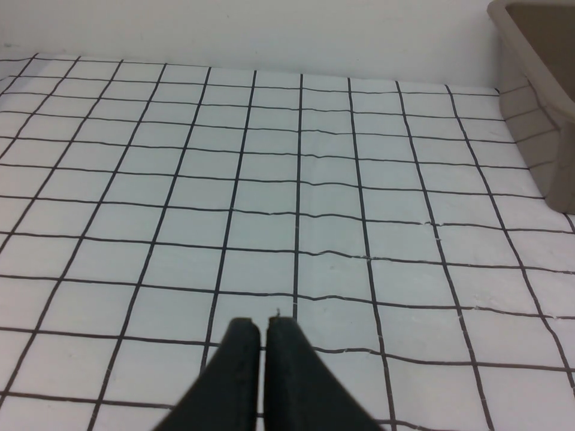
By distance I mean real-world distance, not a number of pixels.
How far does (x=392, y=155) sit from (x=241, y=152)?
0.115 metres

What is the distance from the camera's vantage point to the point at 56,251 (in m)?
0.318

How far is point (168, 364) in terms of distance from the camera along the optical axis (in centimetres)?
26.4

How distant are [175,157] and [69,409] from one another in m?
0.211

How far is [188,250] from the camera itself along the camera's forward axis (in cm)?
32.8

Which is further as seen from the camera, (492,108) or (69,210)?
(492,108)

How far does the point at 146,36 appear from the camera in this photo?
1.662ft

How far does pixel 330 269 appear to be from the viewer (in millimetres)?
322

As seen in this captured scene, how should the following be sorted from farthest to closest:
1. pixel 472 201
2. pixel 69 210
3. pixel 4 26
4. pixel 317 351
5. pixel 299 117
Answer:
pixel 4 26
pixel 299 117
pixel 472 201
pixel 69 210
pixel 317 351

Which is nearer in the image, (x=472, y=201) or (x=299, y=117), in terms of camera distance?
(x=472, y=201)

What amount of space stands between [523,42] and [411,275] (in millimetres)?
200

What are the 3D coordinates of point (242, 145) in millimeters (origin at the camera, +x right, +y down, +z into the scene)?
(-35, -55, 422)

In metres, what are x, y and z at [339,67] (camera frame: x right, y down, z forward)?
(0.049, -0.139, 0.517)

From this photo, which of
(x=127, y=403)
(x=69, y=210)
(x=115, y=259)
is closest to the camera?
(x=127, y=403)

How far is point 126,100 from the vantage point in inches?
18.28

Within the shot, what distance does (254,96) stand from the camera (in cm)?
48.2

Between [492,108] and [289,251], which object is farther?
[492,108]

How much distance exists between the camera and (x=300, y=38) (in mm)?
501

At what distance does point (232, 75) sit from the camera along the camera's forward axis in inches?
20.14

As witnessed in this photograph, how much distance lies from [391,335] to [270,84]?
0.291 meters

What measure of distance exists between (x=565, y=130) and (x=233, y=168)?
21.6 centimetres

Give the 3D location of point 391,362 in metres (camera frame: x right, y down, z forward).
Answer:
(0.052, 0.074, 0.274)

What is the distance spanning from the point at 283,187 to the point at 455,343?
0.157 m
